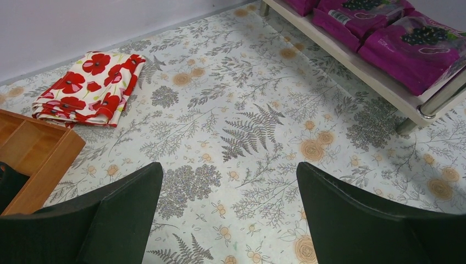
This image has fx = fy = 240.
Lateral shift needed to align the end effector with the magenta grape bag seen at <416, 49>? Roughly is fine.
Right by 314 mm
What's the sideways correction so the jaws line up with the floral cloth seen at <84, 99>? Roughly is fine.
Left by 291 mm
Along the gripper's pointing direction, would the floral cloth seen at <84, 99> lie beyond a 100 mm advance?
Yes
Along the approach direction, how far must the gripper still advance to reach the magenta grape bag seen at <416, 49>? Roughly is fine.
About 287 mm
